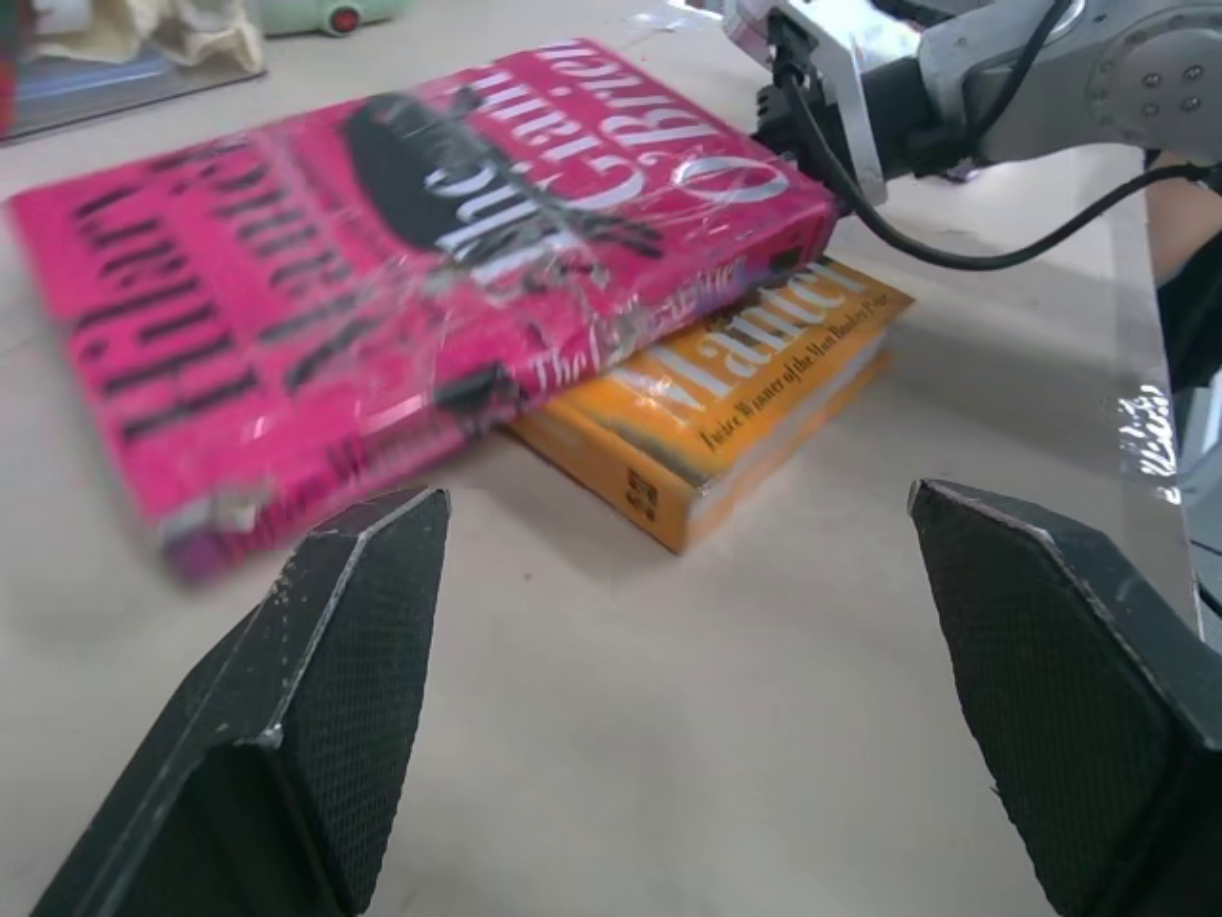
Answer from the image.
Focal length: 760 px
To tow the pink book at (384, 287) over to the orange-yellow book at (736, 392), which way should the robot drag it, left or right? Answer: right
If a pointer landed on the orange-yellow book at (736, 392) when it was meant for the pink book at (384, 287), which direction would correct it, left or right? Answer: left
